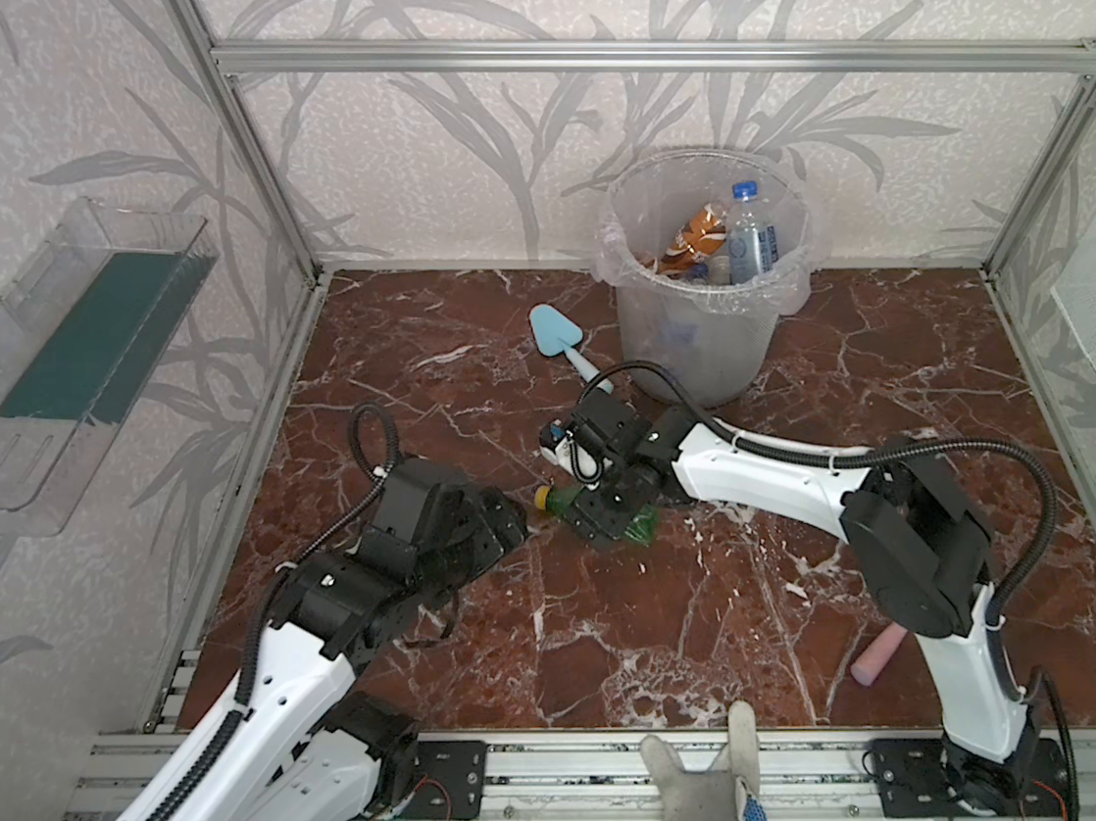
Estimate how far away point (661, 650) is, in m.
0.840
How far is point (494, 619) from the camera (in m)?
0.864
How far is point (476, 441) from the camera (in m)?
1.027
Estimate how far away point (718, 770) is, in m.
0.752
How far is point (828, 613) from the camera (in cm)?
86.7
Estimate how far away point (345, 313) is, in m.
1.183
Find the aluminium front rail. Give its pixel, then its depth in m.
(805, 772), 0.766 m
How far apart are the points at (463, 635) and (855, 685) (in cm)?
45.2
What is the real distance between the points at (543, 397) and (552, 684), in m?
0.403
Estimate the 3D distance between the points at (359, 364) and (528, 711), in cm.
57.0
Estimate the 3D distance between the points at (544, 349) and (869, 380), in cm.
49.7
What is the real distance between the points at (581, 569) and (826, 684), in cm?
31.2
